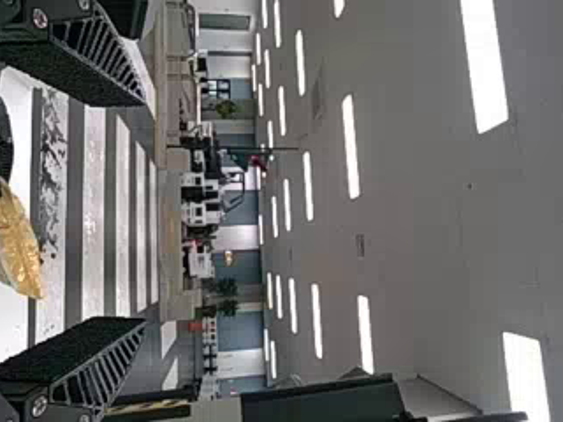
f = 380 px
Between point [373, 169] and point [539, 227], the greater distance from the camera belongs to point [373, 169].
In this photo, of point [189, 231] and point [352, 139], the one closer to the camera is point [352, 139].
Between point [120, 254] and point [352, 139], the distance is 2.98 meters.
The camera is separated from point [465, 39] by 2.42 meters.
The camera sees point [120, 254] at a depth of 4.18 meters.
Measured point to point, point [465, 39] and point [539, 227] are 1.30 meters apart.
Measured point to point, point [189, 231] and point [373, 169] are 7.23 meters apart.
